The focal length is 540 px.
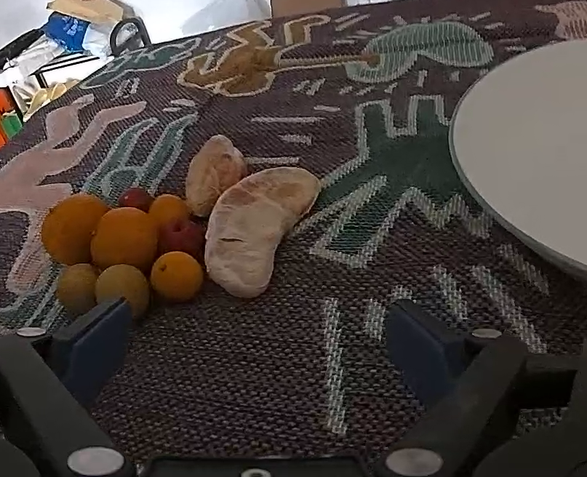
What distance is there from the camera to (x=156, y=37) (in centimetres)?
190.5

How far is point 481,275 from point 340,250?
6.9cm

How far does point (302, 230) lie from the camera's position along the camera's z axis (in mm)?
272

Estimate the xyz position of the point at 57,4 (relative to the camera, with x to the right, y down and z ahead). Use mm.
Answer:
(-878, -858, 1748)

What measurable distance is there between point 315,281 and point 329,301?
16 mm

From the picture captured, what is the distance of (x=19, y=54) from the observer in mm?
1780

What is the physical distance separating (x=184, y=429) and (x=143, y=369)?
4.0cm

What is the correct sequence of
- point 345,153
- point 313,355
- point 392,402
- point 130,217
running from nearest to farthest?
point 392,402 < point 313,355 < point 130,217 < point 345,153

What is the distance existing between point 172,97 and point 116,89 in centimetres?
9.2

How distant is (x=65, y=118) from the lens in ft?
1.587

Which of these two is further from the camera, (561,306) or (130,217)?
(130,217)

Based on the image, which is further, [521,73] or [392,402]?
[521,73]

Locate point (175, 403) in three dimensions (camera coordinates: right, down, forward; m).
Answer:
(-0.046, 0.067, 0.207)

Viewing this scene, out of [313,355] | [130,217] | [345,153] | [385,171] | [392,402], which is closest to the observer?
[392,402]

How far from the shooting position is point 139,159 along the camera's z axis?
0.371 meters

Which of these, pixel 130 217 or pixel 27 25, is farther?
pixel 27 25

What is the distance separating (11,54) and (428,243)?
203.0cm

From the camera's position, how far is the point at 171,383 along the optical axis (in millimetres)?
216

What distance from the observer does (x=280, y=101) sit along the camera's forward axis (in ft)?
1.270

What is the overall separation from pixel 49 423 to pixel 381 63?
384mm

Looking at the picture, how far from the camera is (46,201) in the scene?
35.3 cm

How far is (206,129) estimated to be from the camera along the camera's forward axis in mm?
379

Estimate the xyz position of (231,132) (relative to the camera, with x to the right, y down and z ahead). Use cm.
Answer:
(-4.2, -7.2, 36.7)
